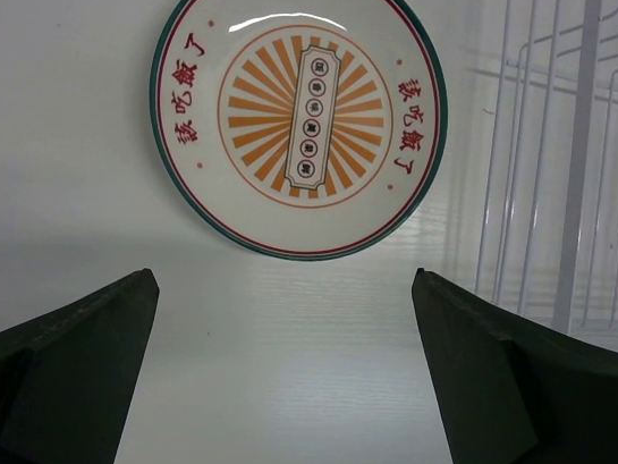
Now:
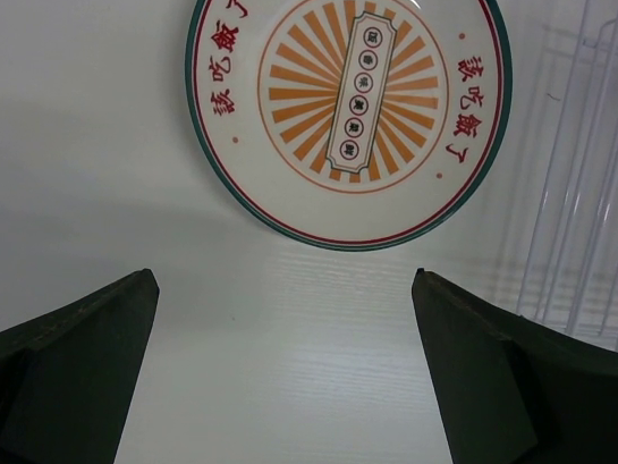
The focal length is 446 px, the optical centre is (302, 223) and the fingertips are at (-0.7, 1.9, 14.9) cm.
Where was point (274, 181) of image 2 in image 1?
[238, 201]
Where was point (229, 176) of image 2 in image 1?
[196, 199]
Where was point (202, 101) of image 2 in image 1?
[167, 131]
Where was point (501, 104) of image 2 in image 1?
[439, 120]
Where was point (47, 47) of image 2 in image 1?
[20, 90]
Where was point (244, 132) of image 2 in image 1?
[207, 157]
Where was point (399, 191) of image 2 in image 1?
[355, 203]
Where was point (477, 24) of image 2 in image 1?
[411, 51]
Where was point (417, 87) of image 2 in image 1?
[364, 109]
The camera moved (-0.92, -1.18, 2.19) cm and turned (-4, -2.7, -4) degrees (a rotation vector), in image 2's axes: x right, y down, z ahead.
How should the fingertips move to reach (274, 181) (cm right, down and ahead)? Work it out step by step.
Same point in image 1: (238, 201)
Lens distortion: small
Without the rotation = (238, 201) rotated by (4, 2.7, 4) degrees = (262, 166)
Parallax in y = 166 - 181 = -15 px
Pixels from centre = 166 - 223 = -57 px
Depth = (focal length * move down - pixels from centre * move ahead) / parallax = (446 * (-1.18) - (-57) * 2.19) / (-15) = (-526.28 - (-124.83)) / (-15) = -401.45 / (-15) = 26.8 cm
Right of the camera = (x - centre x) * depth / focal length = (274 - 302) * 26.8 / 446 = -1.7 cm
Down from the camera = (y - centre y) * depth / focal length = (181 - 223) * 26.8 / 446 = -2.5 cm
From the fingertips = (right, down, depth) - fingertips = (-1.7, -2.5, 26.8) - (-0.7, 1.9, 14.9) = (-1.0, -4.4, 11.9) cm
Would closing now pinch that exact spot? no
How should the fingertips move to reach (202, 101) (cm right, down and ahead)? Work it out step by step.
Same point in image 1: (167, 131)
Lens distortion: small
Without the rotation = (167, 131) rotated by (4, 2.7, 4) degrees = (195, 91)
Parallax in y = 91 - 101 = -10 px
Pixels from centre = 91 - 223 = -132 px
Depth = (focal length * move down - pixels from centre * move ahead) / parallax = (446 * (-1.18) - (-132) * 2.19) / (-10) = (-526.28 - (-289.08)) / (-10) = -237.2 / (-10) = 23.7 cm
Right of the camera = (x - centre x) * depth / focal length = (202 - 302) * 23.7 / 446 = -5.3 cm
Down from the camera = (y - centre y) * depth / focal length = (101 - 223) * 23.7 / 446 = -6.5 cm
From the fingertips = (right, down, depth) - fingertips = (-5.3, -6.5, 23.7) - (-0.7, 1.9, 14.9) = (-4.6, -8.4, 8.8) cm
Would closing now pinch that exact spot? no
